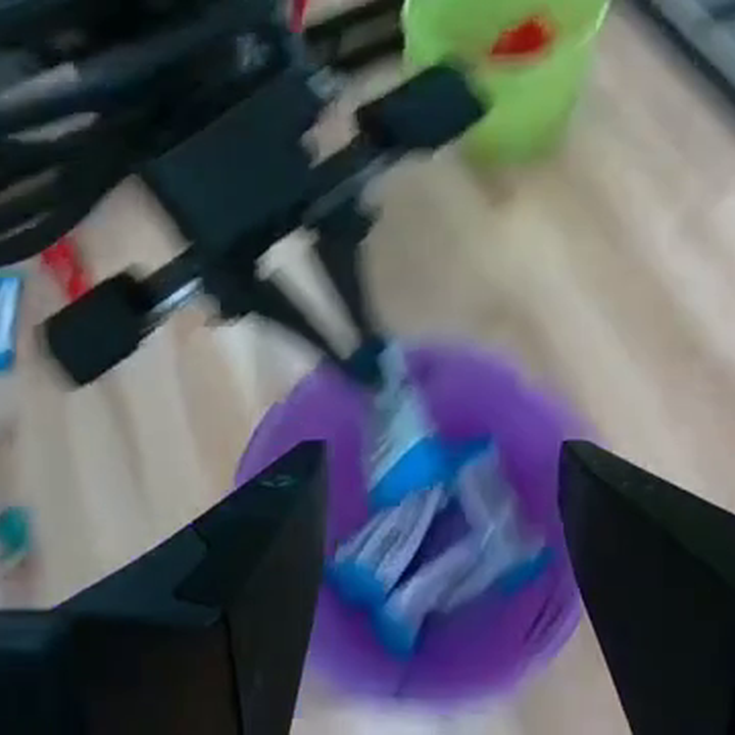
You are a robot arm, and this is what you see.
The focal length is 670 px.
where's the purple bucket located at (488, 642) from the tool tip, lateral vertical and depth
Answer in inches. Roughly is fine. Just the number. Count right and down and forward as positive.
(+2, +9, +8)
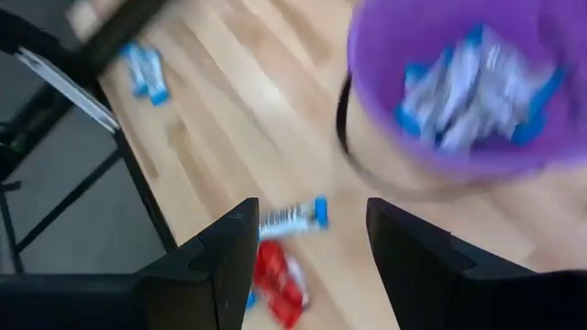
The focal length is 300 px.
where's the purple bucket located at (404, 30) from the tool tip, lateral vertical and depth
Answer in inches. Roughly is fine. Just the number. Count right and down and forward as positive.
(+4, -3, +8)
